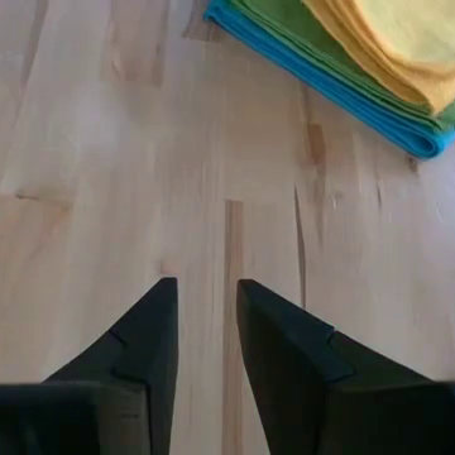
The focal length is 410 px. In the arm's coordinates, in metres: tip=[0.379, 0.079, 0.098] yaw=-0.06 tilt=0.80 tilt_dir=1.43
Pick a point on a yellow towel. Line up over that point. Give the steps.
Yellow towel: pixel (410, 48)
Where the gripper would land: (182, 355)
Gap right in the picture ≈ 0.139 m
Gap up in the picture ≈ 0.179 m
Picture right, in the arm's axes = (cos(yaw), sin(yaw)) = (cos(-0.06), sin(-0.06)) = (0.998, -0.060)
Picture up, in the arm's axes = (-sin(yaw), cos(yaw)) = (0.060, 0.998)
Move = gap right × picture right + gap up × picture up = 0.139 × (0.998, -0.060) + 0.179 × (0.060, 0.998) = (0.149, 0.170) m
Goal = tip + move = (0.379, 0.079) + (0.149, 0.170) = (0.528, 0.249) m
Length of the move = √(0.149² + 0.170²) = 0.226 m
Lined up already (within 0.02 m)? 0.226 ≥ 0.02, so no
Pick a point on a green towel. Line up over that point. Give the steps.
Green towel: pixel (288, 23)
Where the gripper would land: (182, 355)
Gap right in the picture ≈ 0.071 m
Gap up in the picture ≈ 0.217 m
Picture right, in the arm's axes = (cos(yaw), sin(yaw)) = (cos(-0.06), sin(-0.06)) = (0.998, -0.060)
Picture up, in the arm's axes = (-sin(yaw), cos(yaw)) = (0.060, 0.998)
Move = gap right × picture right + gap up × picture up = 0.071 × (0.998, -0.060) + 0.217 × (0.060, 0.998) = (0.084, 0.212) m
Goal = tip + move = (0.379, 0.079) + (0.084, 0.212) = (0.463, 0.291) m
Length of the move = √(0.084² + 0.212²) = 0.228 m
Lined up already (within 0.02 m)? 0.228 ≥ 0.02, so no
